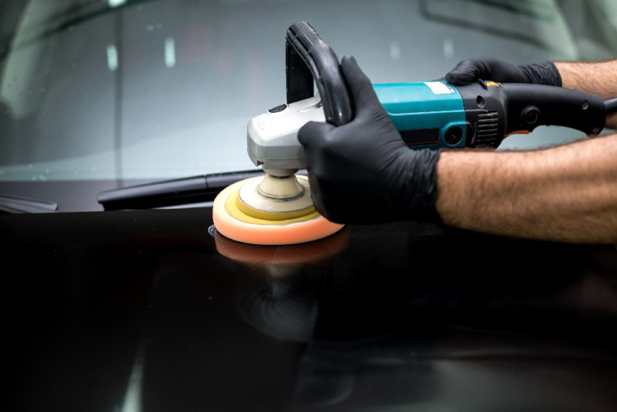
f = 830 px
Does the black tool handle at (553, 108) measure wider than 90 mm across?
A) Yes
B) No
Answer: B) No
Does the black nitrile glove at (367, 164) measure wider than 200 mm across?
A) No
B) Yes
Answer: A) No
Does the gray motor housing measure wider than 140 mm across?
A) No
B) Yes
Answer: A) No
